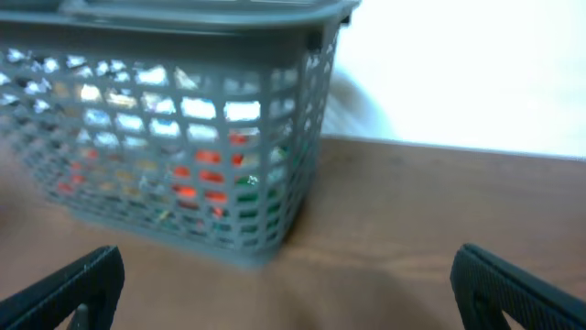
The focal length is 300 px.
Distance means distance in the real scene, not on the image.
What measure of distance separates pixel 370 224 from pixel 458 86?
0.338 metres

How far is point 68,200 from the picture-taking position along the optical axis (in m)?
0.391

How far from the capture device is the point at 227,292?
330mm

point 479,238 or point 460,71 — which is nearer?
point 479,238

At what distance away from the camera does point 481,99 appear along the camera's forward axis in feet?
1.853

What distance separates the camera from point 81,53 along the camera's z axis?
0.750ft

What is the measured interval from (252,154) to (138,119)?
11.0 centimetres

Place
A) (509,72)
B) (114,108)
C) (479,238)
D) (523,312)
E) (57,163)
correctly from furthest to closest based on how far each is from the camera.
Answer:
(509,72)
(479,238)
(57,163)
(114,108)
(523,312)

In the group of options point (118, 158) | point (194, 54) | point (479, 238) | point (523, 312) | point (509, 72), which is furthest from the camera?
point (509, 72)

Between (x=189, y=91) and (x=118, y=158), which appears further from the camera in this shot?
(x=118, y=158)

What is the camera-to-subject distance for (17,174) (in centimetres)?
52.1

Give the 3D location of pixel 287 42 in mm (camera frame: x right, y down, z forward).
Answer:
(-2, -83, 204)

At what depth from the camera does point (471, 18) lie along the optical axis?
1.640 feet

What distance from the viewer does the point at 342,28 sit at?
54.6 cm

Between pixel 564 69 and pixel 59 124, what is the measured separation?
0.750 meters

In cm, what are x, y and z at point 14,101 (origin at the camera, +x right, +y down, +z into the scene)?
(-27.4, -6.2, 29.2)

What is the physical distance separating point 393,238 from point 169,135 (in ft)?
1.016

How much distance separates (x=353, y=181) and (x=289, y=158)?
0.264 m

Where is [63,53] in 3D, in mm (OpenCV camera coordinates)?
(-180, -88, 234)

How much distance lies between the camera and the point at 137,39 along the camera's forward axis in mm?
204

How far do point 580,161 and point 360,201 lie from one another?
0.470m

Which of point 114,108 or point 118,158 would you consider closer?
point 114,108

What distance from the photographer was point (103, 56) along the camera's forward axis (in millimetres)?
223
